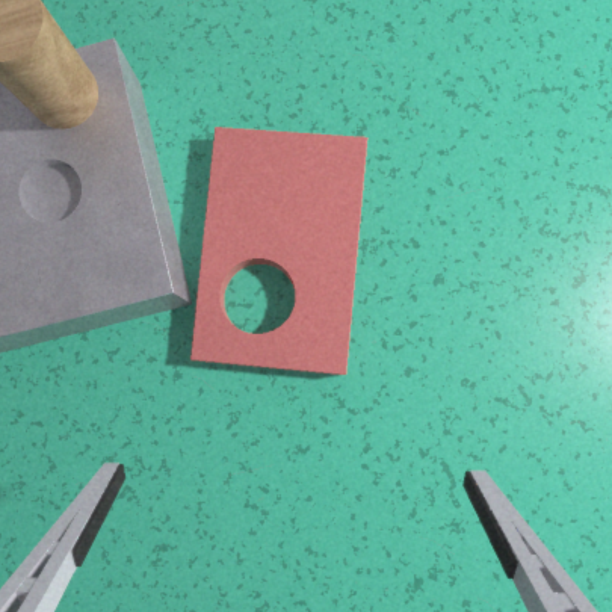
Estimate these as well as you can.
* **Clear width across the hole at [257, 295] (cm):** 4.8
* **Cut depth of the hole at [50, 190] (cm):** 0.7
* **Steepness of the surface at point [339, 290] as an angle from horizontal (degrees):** 0
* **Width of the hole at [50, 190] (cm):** 3.7
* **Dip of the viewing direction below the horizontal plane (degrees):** 82
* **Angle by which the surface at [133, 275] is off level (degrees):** 0
